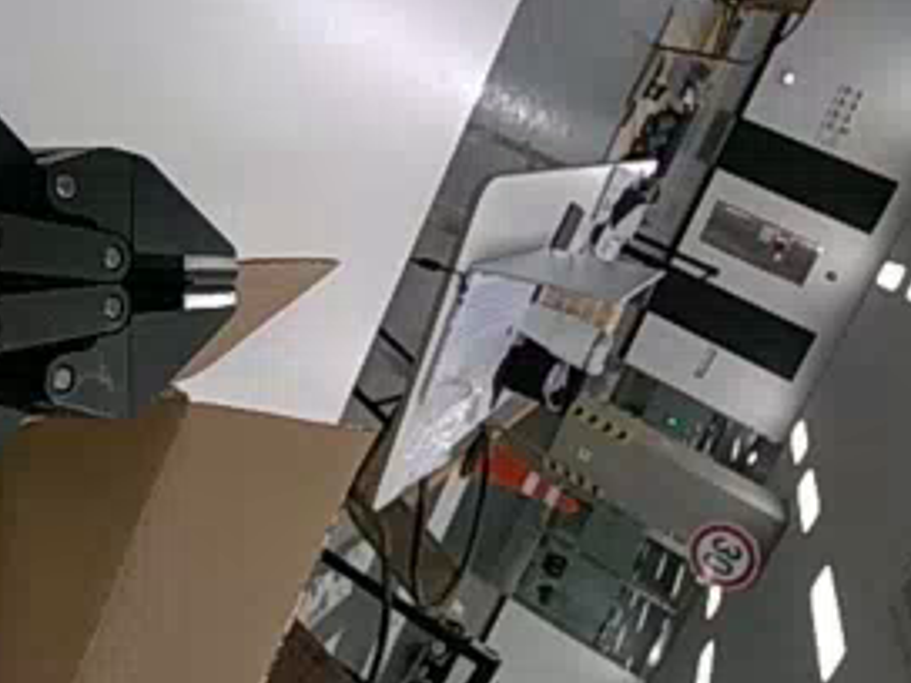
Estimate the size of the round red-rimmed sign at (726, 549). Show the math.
Real size ≈ 43.9 cm
Edges: (726, 523), (726, 590)
Apparent size = 590 - 523 = 67 px
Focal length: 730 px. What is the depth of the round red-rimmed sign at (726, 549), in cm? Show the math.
Distance = focal length × real size / apparent size = 730 × 43.9 / 67 = 478.3 cm
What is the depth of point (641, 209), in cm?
184.3
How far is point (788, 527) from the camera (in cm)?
745.3
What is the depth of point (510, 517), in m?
10.714
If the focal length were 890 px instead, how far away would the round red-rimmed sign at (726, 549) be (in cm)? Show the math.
Distance = focal length × real size / apparent size = 890 × 43.9 / 67 = 583.1 cm
